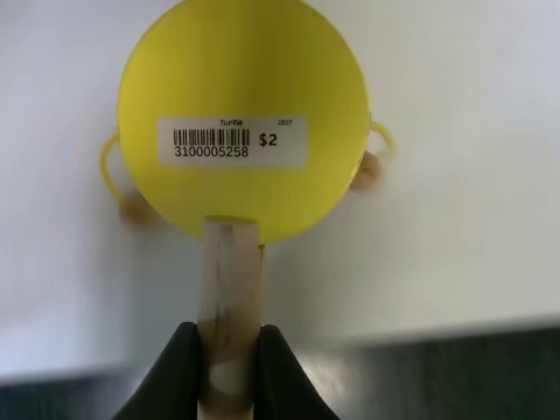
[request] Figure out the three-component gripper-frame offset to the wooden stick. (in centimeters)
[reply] Roughly 0.1 cm right, 1.8 cm up and 0.6 cm back.
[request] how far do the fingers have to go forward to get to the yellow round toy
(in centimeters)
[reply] Around 0.9 cm forward.
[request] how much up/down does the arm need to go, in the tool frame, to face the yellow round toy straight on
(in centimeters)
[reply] Approximately 5.3 cm up.
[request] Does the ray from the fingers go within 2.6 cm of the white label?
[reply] Nope.
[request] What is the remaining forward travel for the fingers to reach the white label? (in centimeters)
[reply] Roughly 0.7 cm ahead of the tips.
